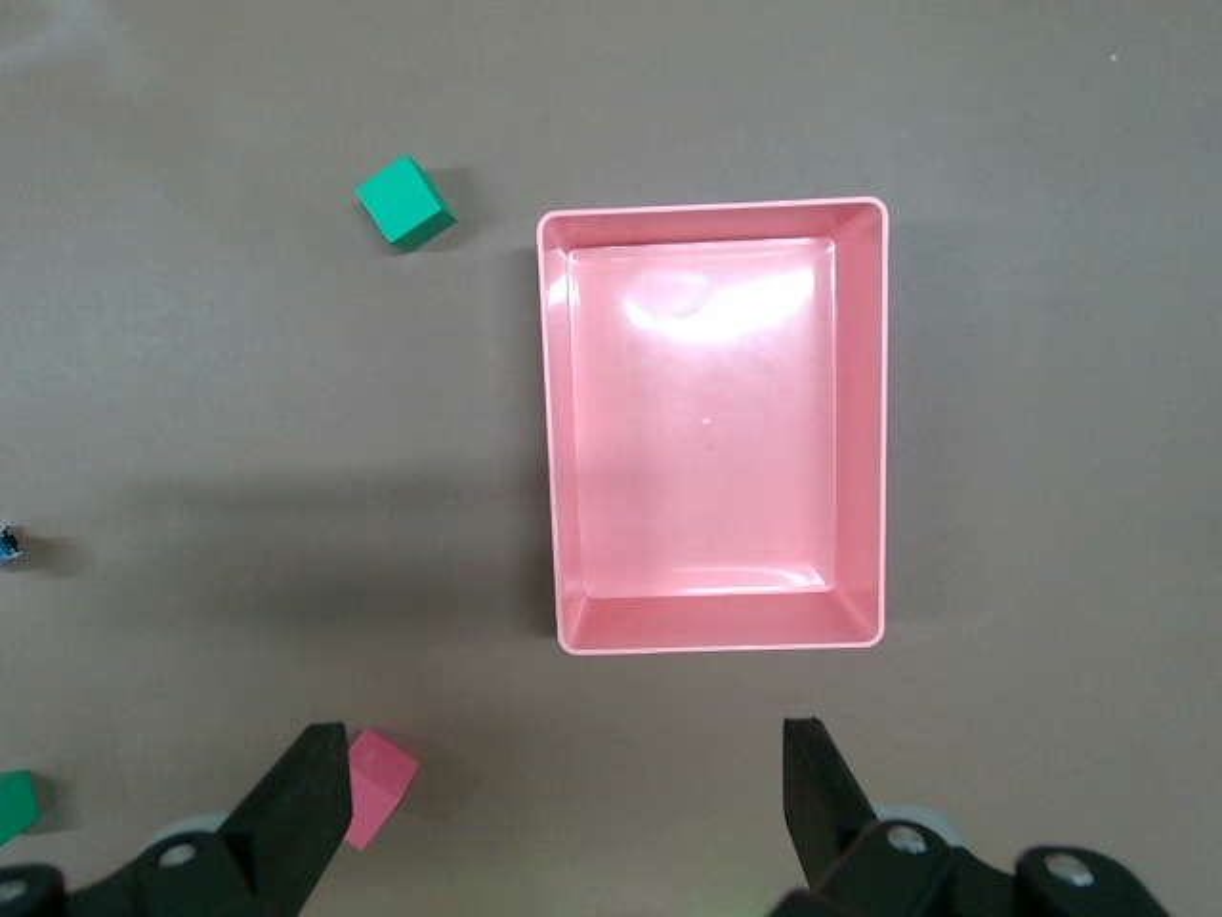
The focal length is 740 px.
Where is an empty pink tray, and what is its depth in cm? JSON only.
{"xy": [716, 633], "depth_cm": 57.3}
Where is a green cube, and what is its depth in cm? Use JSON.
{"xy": [403, 203], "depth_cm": 56.0}
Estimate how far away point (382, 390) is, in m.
0.631
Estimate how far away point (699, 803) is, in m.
0.675
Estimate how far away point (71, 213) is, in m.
0.618
